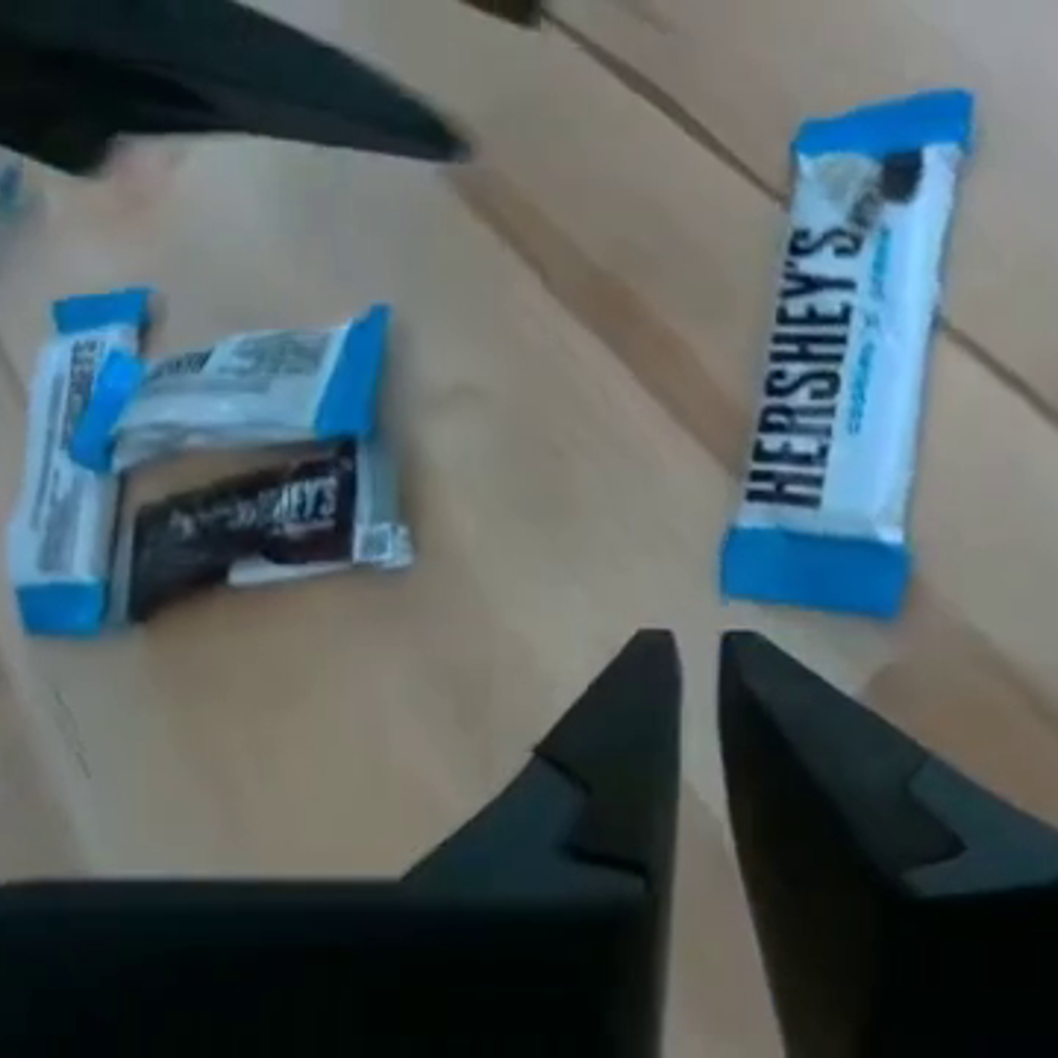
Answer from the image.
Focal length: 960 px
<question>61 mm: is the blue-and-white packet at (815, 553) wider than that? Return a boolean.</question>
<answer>false</answer>
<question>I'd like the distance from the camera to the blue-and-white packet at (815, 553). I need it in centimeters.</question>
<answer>Depth: 16.5 cm.</answer>
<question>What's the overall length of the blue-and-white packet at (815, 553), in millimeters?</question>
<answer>93 mm or so.</answer>
